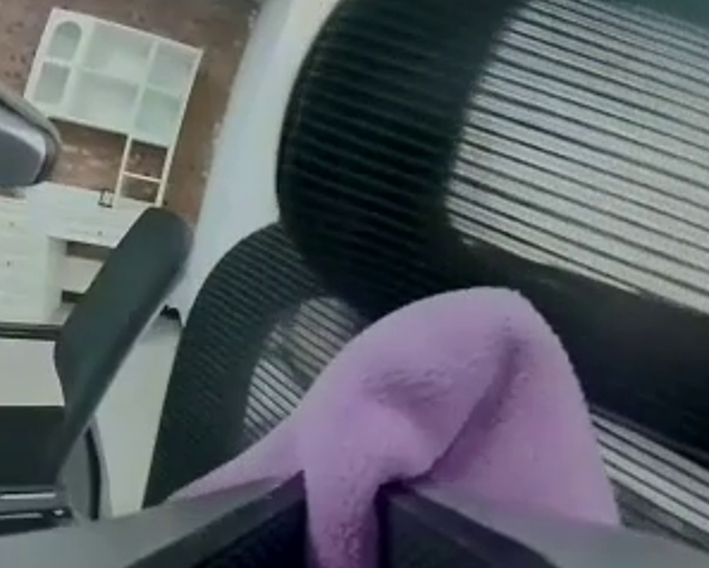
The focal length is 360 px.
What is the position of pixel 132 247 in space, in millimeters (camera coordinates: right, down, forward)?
(-400, -70, 587)

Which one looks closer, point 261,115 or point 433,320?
point 433,320

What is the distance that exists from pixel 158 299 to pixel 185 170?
98.58 inches

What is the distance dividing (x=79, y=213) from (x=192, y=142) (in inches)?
37.39

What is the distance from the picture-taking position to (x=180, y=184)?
2493mm

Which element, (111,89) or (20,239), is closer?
(20,239)

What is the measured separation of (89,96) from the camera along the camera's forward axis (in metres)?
1.83

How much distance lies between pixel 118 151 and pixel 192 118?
23.81 inches

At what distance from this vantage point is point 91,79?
1.80m

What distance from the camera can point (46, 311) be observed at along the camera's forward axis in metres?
1.88

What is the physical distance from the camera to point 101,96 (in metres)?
1.88

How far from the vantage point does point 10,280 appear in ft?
5.43

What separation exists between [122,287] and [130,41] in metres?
2.35

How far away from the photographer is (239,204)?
5.593 feet

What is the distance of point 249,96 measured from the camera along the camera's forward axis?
1834 millimetres

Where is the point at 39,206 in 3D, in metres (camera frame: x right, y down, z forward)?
(-1.944, -0.504, 1.777)

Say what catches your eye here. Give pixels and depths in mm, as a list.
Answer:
- purple cloth (457, 402): 101 mm

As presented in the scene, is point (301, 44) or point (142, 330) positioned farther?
point (301, 44)
